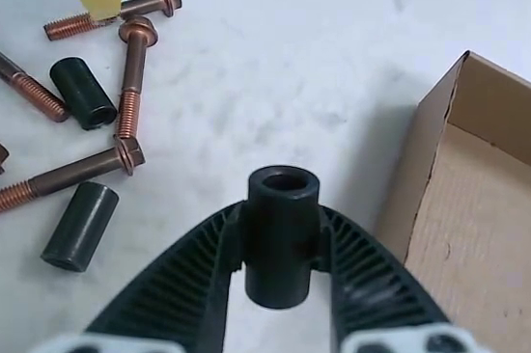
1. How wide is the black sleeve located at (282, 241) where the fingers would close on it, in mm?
Roughly 22 millimeters.
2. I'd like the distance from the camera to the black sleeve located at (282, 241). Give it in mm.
Roughly 116 millimeters.
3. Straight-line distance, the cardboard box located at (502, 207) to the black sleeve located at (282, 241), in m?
Roughly 0.183 meters.
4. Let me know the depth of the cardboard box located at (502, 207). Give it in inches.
Roughly 9.9 inches.
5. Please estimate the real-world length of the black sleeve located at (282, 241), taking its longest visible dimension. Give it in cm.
Roughly 4.0 centimeters.
